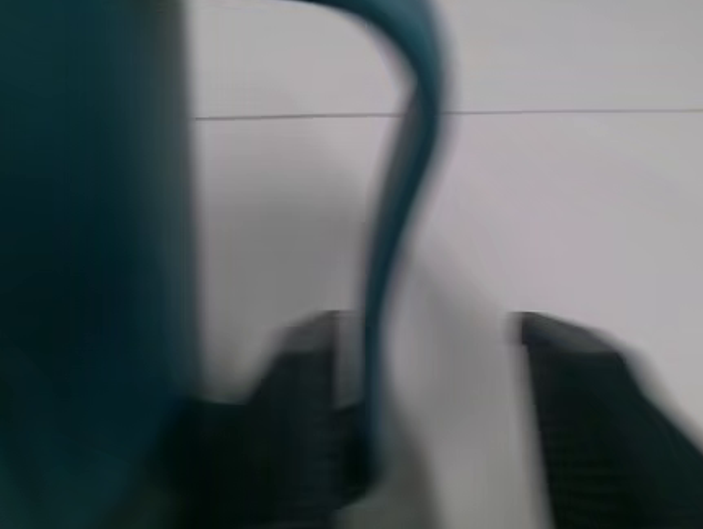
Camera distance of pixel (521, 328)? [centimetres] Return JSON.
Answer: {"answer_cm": 9.3}
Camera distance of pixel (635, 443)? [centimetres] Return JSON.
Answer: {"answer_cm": 6.6}
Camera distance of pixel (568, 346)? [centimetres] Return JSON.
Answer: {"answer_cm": 8.3}
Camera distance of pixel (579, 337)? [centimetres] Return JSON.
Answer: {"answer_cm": 8.7}
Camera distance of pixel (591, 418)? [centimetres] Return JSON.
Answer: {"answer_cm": 7.2}
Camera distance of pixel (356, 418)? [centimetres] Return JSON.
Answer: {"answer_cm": 9.4}
